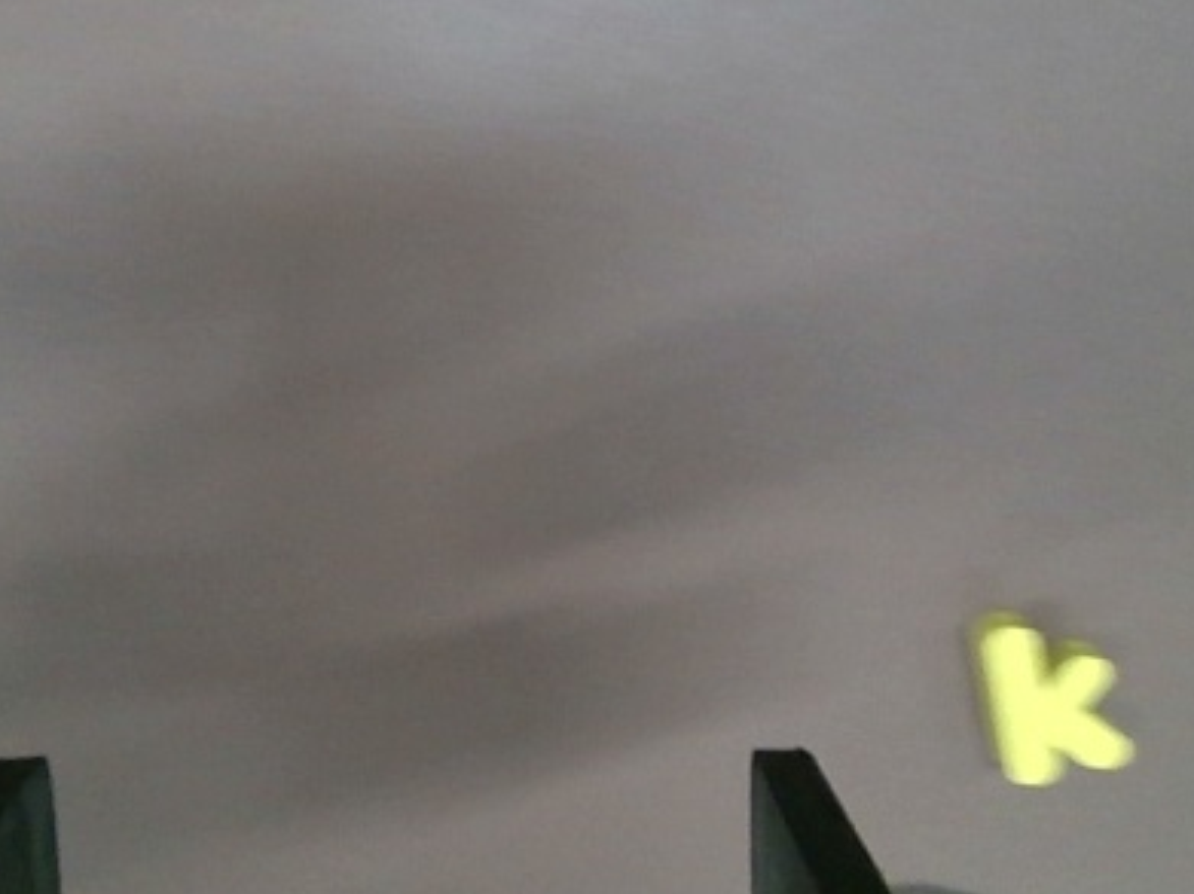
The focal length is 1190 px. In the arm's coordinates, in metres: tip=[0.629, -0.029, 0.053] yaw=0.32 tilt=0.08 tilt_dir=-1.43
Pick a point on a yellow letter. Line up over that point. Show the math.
Yellow letter: at (1042, 700)
Spot straight below the gripper: (425, 596)
Gap right in the image ~ 0.115 m
Gap up in the image ~ -0.020 m
Image right, in the arm's axes = (cos(yaw), sin(yaw)) = (cos(0.32), sin(0.32)) = (0.949, 0.315)
Image up, in the arm's axes = (-sin(yaw), cos(yaw)) = (-0.315, 0.949)
Move = gap right * image right + gap up * image up = 0.115 * (0.949, 0.315) + (-0.020) * (-0.315, 0.949) = (0.115, 0.017) m
Target = tip + move = (0.629, -0.029) + (0.115, 0.017) = (0.744, -0.012) m
Length of the move = sqrt(0.115**2 + 0.017**2) = 0.116 m
Already lined up (within 0.02 m)? 0.116 >= 0.02, so no
